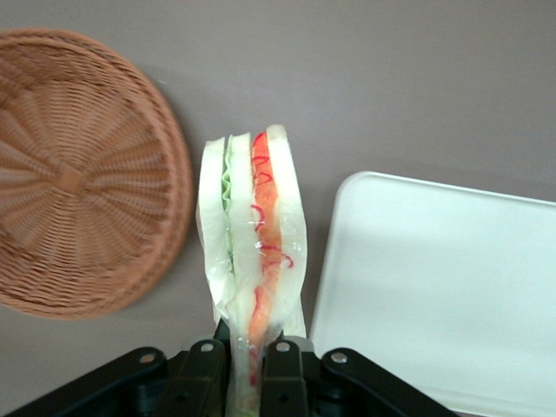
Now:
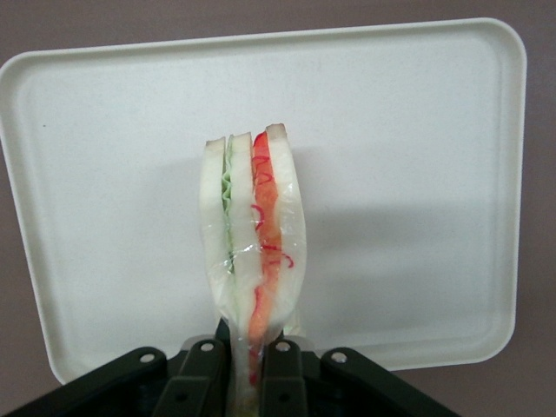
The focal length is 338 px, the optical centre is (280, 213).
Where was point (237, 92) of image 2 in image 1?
[484, 220]
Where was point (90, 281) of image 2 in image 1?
[346, 312]
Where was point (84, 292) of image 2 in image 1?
[340, 318]
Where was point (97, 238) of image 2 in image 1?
[362, 286]
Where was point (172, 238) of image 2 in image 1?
[410, 298]
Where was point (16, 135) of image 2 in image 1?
[338, 212]
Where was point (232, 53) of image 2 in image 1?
[489, 196]
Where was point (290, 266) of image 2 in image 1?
moved
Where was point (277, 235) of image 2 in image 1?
moved
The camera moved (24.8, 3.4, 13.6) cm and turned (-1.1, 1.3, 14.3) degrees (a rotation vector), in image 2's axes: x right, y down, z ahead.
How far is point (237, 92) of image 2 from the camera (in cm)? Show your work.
Same point in image 1: (484, 220)
Lens distortion: small
With the camera's turn undone = (484, 220) rotated by (1.1, -1.3, -14.3) degrees = (469, 164)
Parallax in x = 469 − 237 = 232 px
Pixels from centre = 469 − 280 = 189 px
Depth = (focal length × move right − pixels from centre × move ahead) ÷ parallax = (338 × 24.8 − 189 × 13.6) ÷ 232 = (8382.4 − 2570.4) ÷ 232 = 5812 ÷ 232 = 25.1 cm
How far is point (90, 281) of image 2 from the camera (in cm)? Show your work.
Same point in image 1: (346, 312)
Lens distortion: small
With the camera's turn undone = (346, 312) rotated by (1.1, -1.3, -14.3) degrees = (359, 286)
Parallax in x = 359 − 90 = 269 px
Pixels from centre = 359 − 280 = 79 px
Depth = (focal length × move right − pixels from centre × move ahead) ÷ parallax = (338 × 24.8 − 79 × 13.6) ÷ 269 = (8382.4 − 1074.4) ÷ 269 = 7308 ÷ 269 = 27.2 cm
